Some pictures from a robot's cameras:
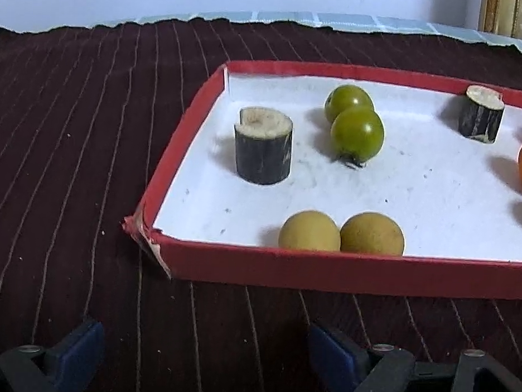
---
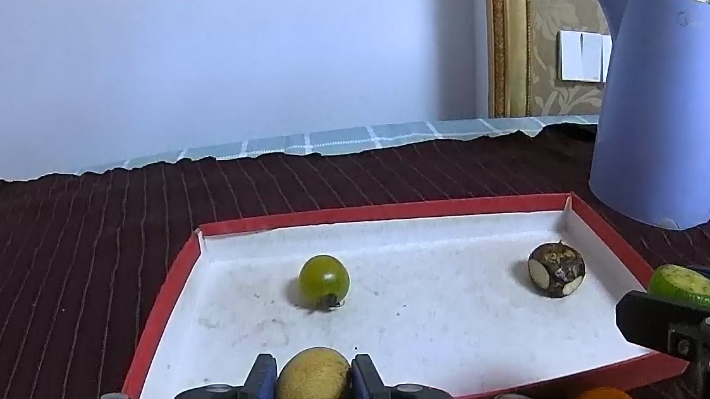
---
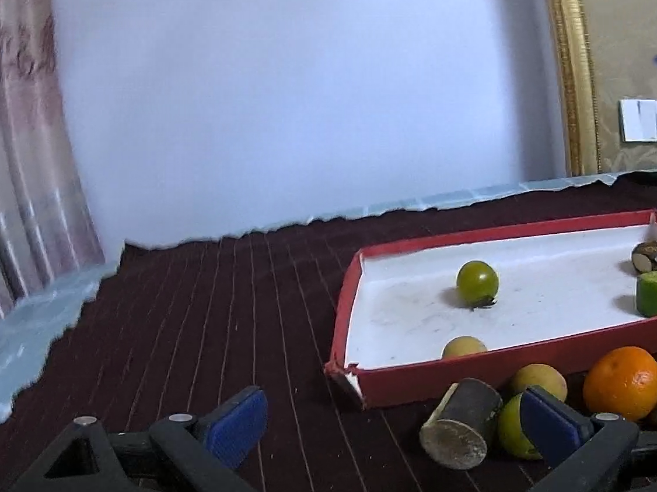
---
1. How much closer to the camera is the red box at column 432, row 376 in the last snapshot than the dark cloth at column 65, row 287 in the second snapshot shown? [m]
0.138 m.
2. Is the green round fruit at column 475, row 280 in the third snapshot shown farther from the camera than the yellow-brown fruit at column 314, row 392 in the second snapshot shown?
Yep.
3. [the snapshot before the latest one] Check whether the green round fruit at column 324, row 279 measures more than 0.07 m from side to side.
Nope.
